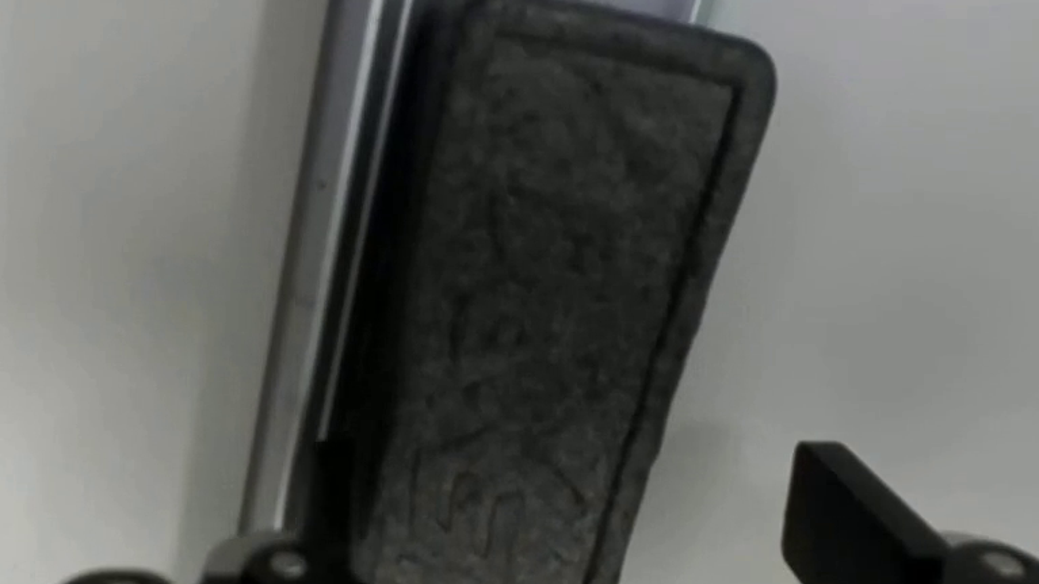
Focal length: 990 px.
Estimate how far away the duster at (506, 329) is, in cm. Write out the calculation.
Actual size ≈ 5.5 cm
Endpoints: (357, 281), (677, 384)
Size in pixels = sqrt((677 - 357)^2 + (384 - 281)^2) = 336 px
Depth = focal length * actual size / size in pixels = 990 * 5.5 / 336 = 16.2 cm
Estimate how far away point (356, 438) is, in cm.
16.9
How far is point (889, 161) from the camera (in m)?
0.181
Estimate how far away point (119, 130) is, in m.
0.269
